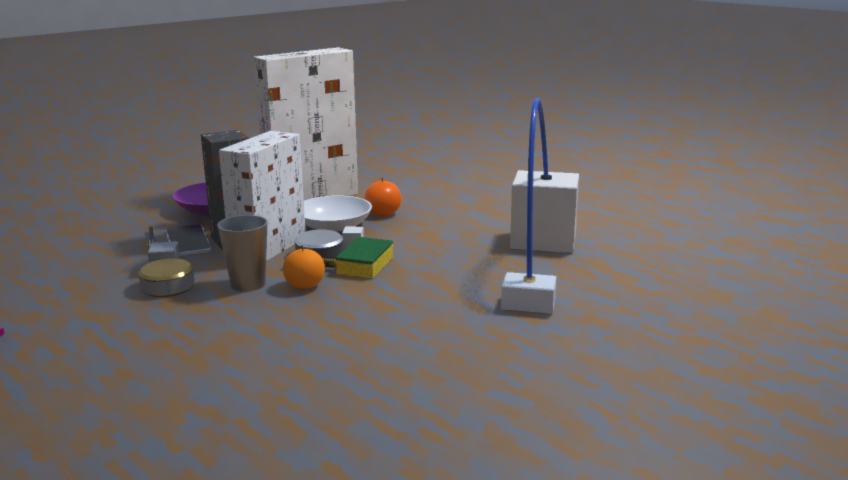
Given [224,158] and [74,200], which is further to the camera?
[74,200]

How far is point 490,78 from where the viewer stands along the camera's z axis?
3124mm

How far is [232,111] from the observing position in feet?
8.67

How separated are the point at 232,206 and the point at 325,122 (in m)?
0.37

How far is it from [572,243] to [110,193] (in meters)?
1.02

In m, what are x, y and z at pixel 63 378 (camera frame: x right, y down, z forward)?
(-0.473, 0.182, 1.131)

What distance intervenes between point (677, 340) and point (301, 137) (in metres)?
0.87

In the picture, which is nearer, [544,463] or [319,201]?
[544,463]

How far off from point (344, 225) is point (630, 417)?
73.6 centimetres

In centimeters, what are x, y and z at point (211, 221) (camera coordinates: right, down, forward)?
(-39.2, -3.4, 158.9)

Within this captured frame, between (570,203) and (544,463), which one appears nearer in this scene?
(544,463)

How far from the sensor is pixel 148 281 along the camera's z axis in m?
1.36

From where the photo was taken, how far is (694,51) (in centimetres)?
367.2

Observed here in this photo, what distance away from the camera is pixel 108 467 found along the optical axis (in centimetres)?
94.9

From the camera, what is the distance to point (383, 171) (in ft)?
6.62

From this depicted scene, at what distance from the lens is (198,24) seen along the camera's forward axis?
4.71m

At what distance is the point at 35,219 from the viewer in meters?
1.72
